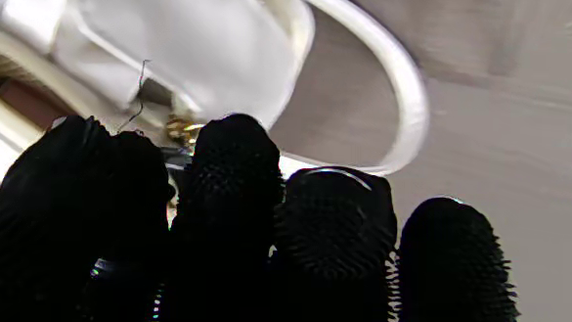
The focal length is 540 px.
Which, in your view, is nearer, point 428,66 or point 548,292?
point 428,66

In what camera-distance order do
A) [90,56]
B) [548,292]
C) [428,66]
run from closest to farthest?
1. [90,56]
2. [428,66]
3. [548,292]

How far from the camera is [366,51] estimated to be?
24.6cm

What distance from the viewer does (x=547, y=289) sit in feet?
1.196

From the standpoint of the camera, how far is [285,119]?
0.319 metres

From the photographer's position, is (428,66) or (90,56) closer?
(90,56)

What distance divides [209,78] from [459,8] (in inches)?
3.71

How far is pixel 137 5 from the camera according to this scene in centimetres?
17.4

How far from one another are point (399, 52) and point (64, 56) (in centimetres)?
13.4

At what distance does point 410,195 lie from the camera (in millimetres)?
335

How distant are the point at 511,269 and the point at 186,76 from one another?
0.855 ft

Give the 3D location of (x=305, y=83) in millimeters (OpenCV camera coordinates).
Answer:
(8, -40, 282)

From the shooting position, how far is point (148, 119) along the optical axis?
0.184 m

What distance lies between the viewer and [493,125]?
25.8cm

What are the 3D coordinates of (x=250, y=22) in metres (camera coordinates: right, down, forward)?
(-0.013, -0.050, 0.194)

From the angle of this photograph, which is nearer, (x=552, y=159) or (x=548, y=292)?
(x=552, y=159)

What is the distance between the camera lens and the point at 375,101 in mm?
273

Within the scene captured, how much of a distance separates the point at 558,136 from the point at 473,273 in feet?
0.546

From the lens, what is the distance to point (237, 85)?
0.194m

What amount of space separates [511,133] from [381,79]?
5.8 centimetres

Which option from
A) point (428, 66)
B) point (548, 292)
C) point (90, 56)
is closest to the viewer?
point (90, 56)

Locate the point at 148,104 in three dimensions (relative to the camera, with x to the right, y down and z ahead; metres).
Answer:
(-0.049, -0.020, 0.185)

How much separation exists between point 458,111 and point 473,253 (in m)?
0.162
